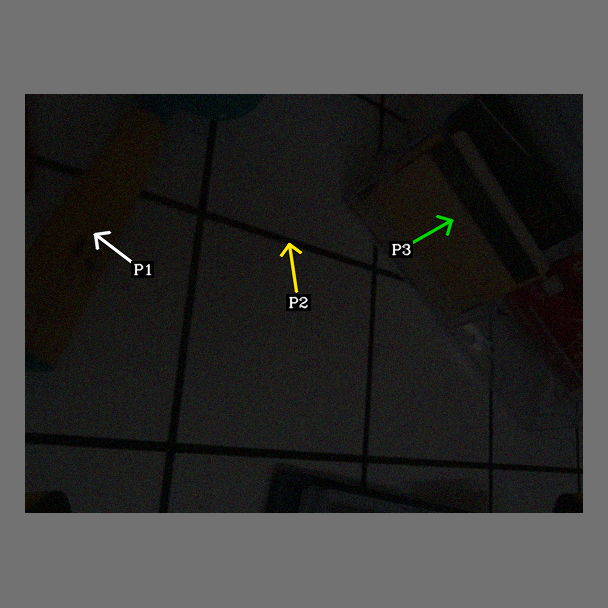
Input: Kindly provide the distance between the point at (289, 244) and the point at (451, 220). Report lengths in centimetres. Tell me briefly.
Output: Best guess: 8.3 centimeters.
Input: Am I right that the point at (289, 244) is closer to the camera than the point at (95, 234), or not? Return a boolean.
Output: False
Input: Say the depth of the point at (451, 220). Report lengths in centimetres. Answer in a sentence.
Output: It's 25.1 centimeters away.
